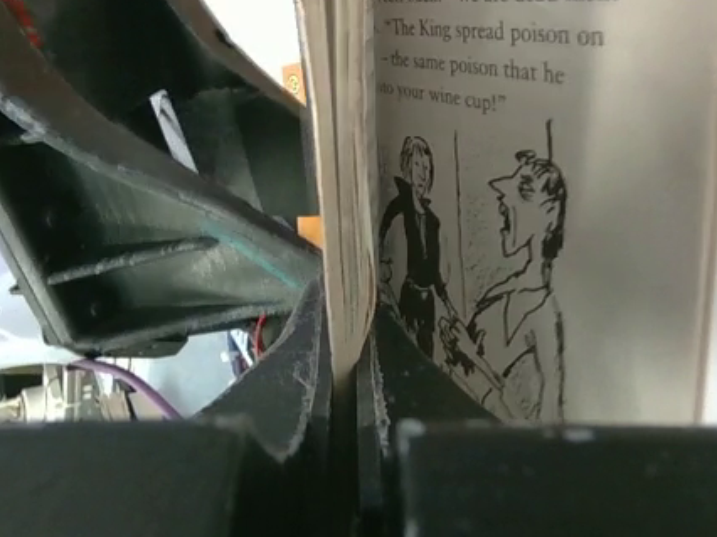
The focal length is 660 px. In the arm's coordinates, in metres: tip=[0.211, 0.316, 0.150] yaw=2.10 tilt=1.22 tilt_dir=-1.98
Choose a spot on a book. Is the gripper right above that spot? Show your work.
Book: pixel (522, 132)
Where the gripper would land: (694, 264)
Offset right in the picture ~ 0.048 m (as if seen from straight overhead; perspective puts the point's pixel left of the landing spot)
Offset up in the picture ~ 0.032 m
Picture right, in the arm's axes = (cos(yaw), sin(yaw)) = (cos(2.10), sin(2.10)) = (-0.505, 0.863)
Picture up, in the arm's axes = (-sin(yaw), cos(yaw)) = (-0.863, -0.505)
Move = offset right * picture right + offset up * picture up = 0.048 * (-0.505, 0.863) + 0.032 * (-0.863, -0.505) = (-0.052, 0.025) m
New position = tip + move = (0.211, 0.316) + (-0.052, 0.025) = (0.159, 0.341) m
Length of the move = sqrt((-0.052)**2 + 0.025**2) = 0.058 m
Lined up (within 0.02 m)? 0.058 >= 0.02, so no
